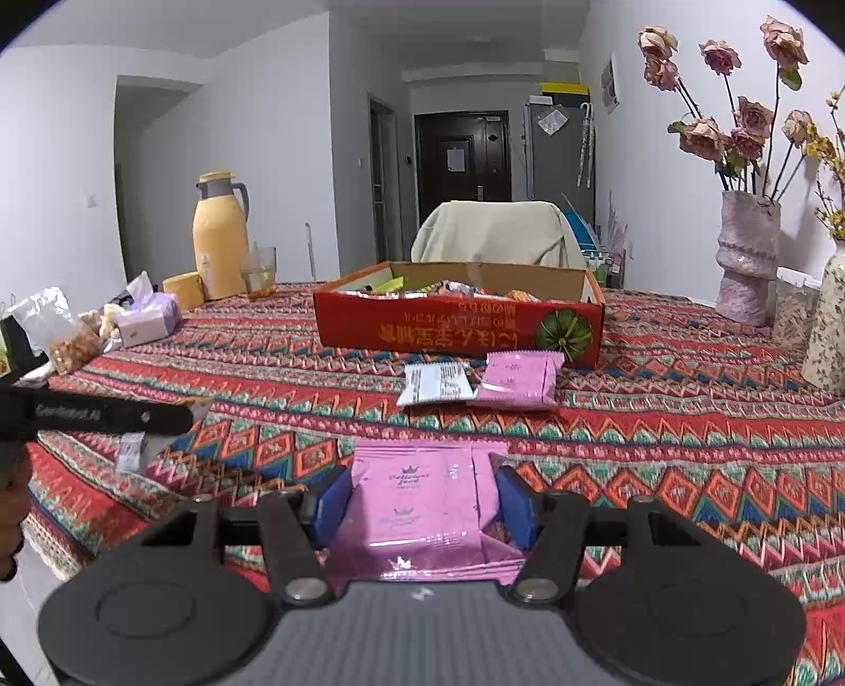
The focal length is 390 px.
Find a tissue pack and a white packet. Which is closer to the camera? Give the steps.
Tissue pack: pixel (148, 319), depth ≈ 53.7 cm
White packet: pixel (435, 385), depth ≈ 33.2 cm
Depths: 33.2 < 53.7
Answer: white packet
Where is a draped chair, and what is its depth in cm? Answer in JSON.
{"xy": [497, 232], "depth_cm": 123.3}
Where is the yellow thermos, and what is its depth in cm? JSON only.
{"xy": [220, 234], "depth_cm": 75.5}
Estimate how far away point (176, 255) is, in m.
3.180
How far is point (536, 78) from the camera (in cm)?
343.1
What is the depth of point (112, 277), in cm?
209.5
